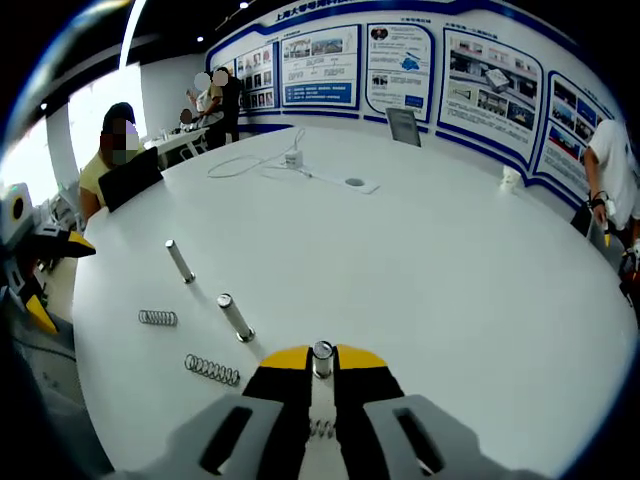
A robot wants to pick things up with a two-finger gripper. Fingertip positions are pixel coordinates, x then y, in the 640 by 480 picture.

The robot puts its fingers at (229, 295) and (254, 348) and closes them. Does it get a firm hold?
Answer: Yes

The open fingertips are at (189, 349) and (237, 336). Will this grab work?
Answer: No

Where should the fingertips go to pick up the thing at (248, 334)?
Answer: [[218, 311], [260, 330]]

